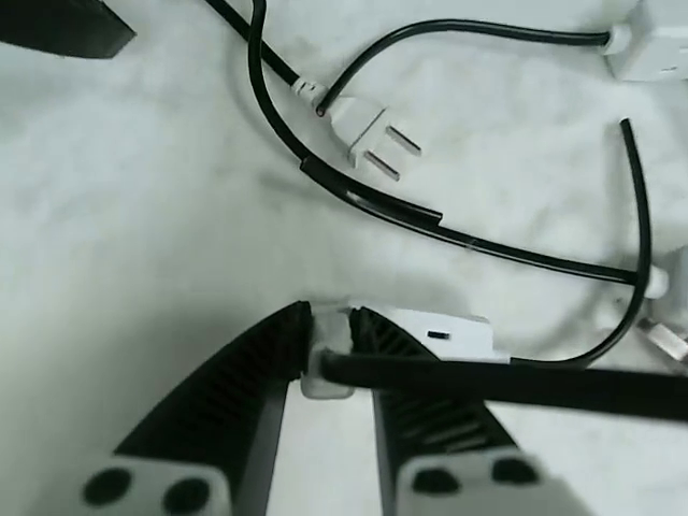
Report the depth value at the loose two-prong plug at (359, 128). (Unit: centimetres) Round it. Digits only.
18
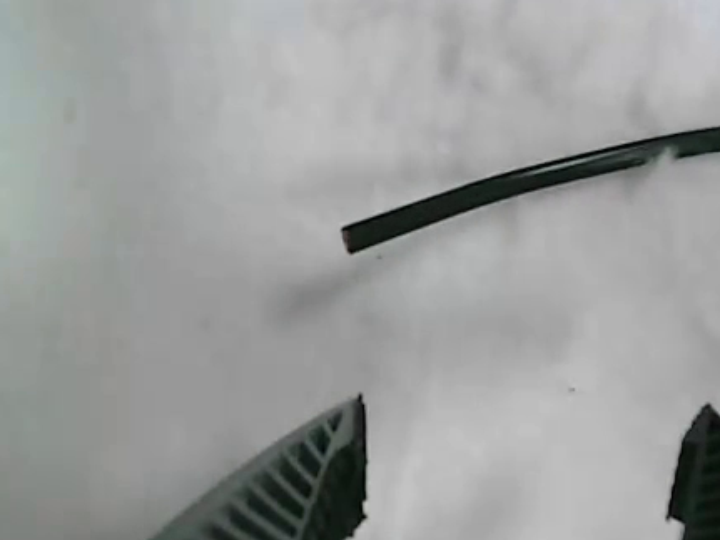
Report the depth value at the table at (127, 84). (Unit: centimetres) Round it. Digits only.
18
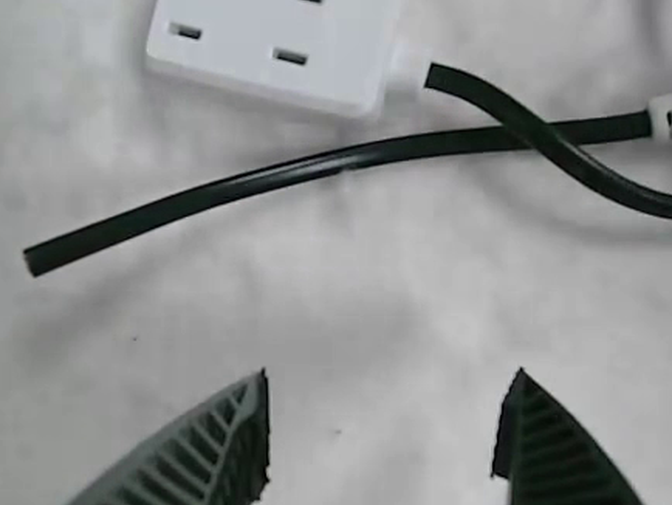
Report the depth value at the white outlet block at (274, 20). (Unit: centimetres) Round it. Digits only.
13
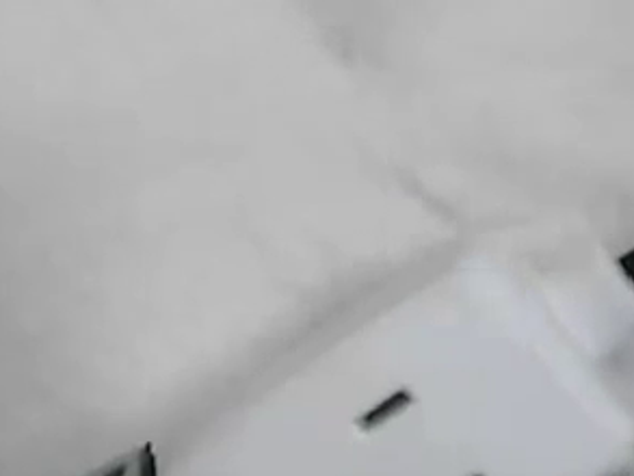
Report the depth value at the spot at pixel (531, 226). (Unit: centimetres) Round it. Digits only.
11
